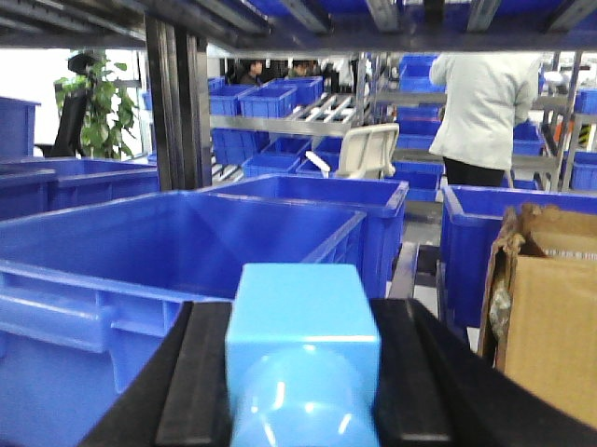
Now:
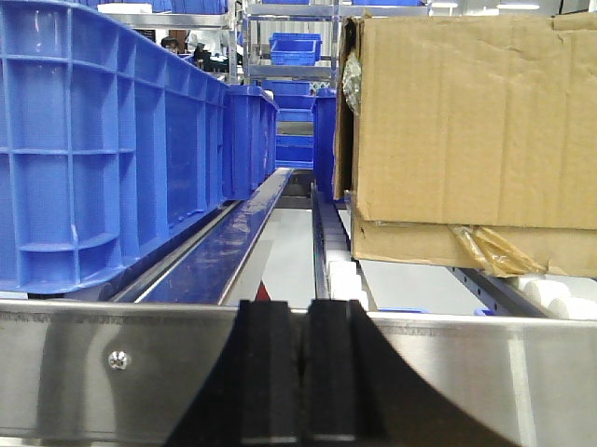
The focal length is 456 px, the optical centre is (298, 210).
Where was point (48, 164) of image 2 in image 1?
hidden
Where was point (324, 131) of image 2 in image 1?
[458, 256]
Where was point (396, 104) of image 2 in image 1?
[547, 346]
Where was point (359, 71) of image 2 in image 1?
[508, 303]
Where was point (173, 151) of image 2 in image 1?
hidden
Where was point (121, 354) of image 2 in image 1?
out of view
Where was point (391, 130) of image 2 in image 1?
[539, 370]
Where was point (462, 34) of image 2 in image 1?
out of view
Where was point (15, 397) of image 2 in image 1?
out of view
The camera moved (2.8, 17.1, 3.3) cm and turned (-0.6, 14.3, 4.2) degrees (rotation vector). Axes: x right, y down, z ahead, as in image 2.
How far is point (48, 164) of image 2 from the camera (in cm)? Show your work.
Same point in image 1: hidden, so can't triangulate
Depth ≈ 26.1 cm
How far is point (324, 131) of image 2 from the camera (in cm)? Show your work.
Same point in image 1: (458, 256)
Lens distortion: small
With the camera's turn undone = (458, 256) rotated by (0.6, -14.3, -4.2) degrees = (341, 242)
Parallax in y = 242 − 131 = 111 px
Pixels from centre = 242 − 210 = 32 px
Depth = (focal length × move down − pixels from centre × move ahead) / parallax = (456 × 17.1 − 32 × 3.3) / 111 = (7797.6 − 105.6) / 111 = 7692 / 111 = 69.3 cm
